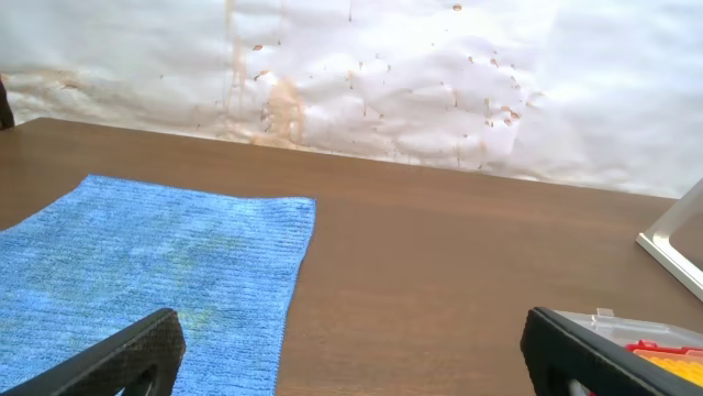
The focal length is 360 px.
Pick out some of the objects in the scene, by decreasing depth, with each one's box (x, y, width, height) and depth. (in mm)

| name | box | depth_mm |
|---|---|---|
| white metal stand | [636, 179, 67, 122] | 465 |
| blue cloth | [0, 176, 315, 219] | 348 |
| clear plastic container | [556, 308, 147, 40] | 325 |

